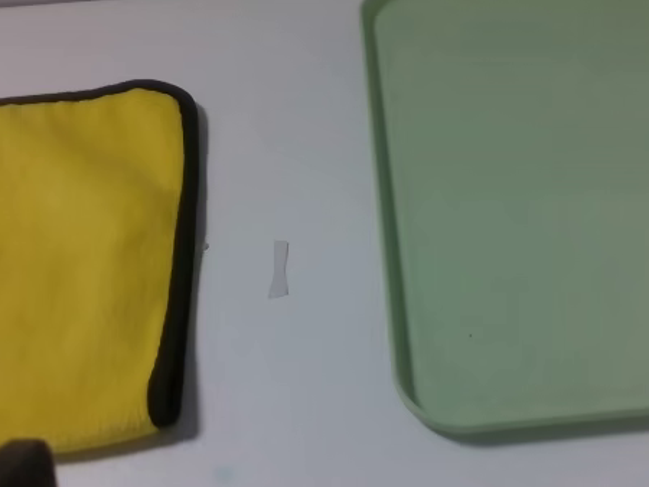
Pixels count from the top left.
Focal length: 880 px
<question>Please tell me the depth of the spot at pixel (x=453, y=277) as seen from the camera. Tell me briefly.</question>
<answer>Its depth is about 18.7 in.</answer>
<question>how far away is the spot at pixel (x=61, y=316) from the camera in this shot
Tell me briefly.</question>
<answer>Roughly 19.1 in from the viewpoint.</answer>
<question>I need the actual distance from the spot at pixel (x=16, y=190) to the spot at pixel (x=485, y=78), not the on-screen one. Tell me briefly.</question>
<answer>It comes to 12.1 in.</answer>
